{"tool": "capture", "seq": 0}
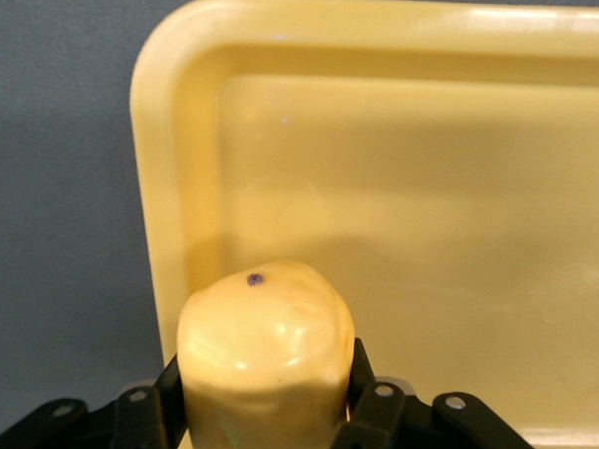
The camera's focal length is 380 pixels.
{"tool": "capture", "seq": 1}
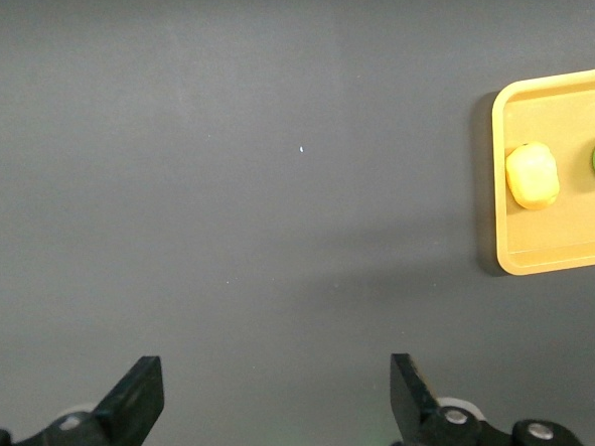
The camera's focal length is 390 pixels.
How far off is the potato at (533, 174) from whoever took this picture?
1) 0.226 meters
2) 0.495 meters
2)
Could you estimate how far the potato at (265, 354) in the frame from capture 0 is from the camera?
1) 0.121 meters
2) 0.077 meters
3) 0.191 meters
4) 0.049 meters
1)
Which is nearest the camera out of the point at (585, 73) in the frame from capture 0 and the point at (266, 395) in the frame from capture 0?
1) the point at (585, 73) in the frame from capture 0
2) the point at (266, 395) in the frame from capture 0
2)
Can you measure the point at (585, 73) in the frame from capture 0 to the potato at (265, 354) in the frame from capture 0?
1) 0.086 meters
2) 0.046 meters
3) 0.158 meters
3)
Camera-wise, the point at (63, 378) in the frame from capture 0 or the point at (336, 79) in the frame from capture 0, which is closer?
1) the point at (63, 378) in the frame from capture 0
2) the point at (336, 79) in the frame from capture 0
2)
